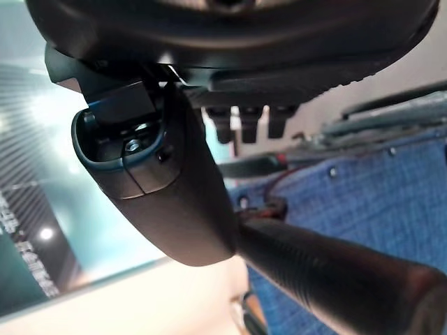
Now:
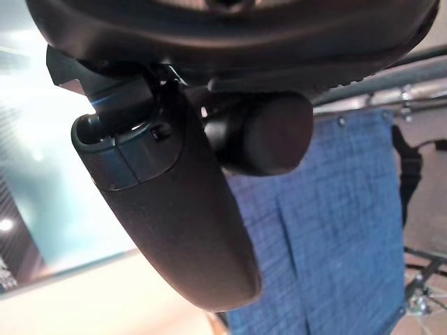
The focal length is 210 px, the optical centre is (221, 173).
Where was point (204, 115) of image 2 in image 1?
moved
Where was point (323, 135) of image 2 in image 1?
[373, 168]
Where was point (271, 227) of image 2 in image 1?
hidden
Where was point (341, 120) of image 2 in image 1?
[392, 149]
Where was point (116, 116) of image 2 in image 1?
on the gripper
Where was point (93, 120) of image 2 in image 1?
on the gripper
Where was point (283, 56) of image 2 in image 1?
on the gripper
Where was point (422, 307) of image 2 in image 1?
out of view
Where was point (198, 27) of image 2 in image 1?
on the gripper
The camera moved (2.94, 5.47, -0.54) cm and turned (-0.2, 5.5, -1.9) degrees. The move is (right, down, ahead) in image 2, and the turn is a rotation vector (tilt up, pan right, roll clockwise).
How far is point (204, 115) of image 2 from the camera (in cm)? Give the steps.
In image 1: it moved, so can't triangulate
Estimated depth ≈ 8.2 cm
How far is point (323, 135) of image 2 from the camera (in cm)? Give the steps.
In image 1: (373, 168)
Lens distortion: small
Corrected for the turn = (373, 168) rotated by (0.2, -5.5, 1.9) degrees = (344, 172)
Shift in y = 172 − 135 = 37 px
Pixels from centre = 172 − 173 = -1 px
Depth = (focal length × move down − pixels from centre × move ahead) / shift = (210 × 5.47 − (-1) × (-0.54)) / 37 = (1148.7 − 0.54) / 37 = 1148.16 / 37 = 31.0 cm
